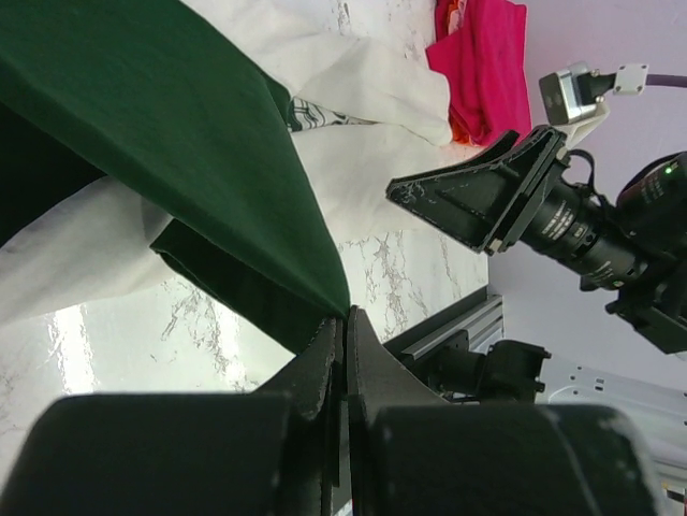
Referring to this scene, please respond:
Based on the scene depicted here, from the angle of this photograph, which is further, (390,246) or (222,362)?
(390,246)

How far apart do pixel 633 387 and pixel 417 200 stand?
1.301 ft

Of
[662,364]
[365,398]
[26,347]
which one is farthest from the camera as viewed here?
[662,364]

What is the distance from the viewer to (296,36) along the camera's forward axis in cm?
34.9

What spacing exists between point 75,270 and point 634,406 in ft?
1.865

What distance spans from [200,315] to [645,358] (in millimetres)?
775

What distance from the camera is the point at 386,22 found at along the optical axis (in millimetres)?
514

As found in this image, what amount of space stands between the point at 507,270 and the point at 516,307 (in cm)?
8.1

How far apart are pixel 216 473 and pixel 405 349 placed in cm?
55.5

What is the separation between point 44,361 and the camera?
238 mm

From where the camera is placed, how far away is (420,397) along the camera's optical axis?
0.249 ft

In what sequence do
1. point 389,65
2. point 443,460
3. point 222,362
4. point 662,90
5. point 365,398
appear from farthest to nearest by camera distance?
point 662,90
point 389,65
point 222,362
point 365,398
point 443,460

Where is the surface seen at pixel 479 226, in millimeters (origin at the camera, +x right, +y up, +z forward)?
(96, 25, 312)

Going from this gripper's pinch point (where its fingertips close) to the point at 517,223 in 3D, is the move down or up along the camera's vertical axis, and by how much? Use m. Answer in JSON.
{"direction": "up", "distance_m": 0.045}

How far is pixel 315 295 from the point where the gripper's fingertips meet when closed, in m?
0.014

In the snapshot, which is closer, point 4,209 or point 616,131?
point 4,209

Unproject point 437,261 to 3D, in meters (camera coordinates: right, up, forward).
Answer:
(0.133, -0.003, 0.638)

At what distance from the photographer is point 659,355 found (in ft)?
2.382

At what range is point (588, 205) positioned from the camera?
321 mm

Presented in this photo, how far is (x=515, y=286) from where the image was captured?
862mm

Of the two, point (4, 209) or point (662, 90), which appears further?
point (662, 90)

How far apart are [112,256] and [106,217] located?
0.023 meters

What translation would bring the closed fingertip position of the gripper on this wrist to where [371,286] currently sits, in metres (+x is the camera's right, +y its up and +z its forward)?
(0.028, -0.013, 0.351)

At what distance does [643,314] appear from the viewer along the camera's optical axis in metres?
0.328

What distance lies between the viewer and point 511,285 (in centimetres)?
86.7

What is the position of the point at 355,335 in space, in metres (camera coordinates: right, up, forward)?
(0.002, -0.020, 0.111)

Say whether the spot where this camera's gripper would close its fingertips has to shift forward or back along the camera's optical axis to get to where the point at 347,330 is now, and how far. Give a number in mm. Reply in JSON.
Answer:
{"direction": "back", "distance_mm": 30}
